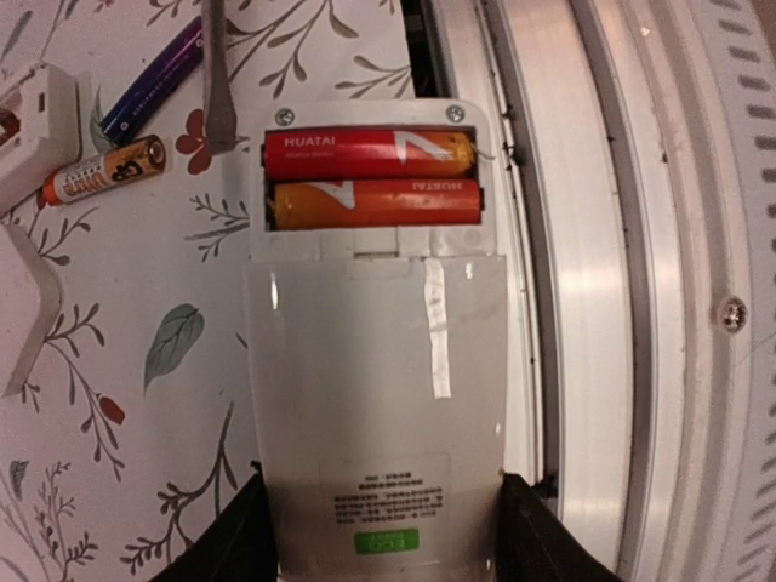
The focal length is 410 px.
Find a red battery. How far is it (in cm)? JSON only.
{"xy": [317, 154], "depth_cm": 8.0}
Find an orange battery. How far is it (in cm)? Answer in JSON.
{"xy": [381, 203], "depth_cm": 8.2}
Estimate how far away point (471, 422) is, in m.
0.083
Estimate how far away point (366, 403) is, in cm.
8.1
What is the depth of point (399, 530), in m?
0.084
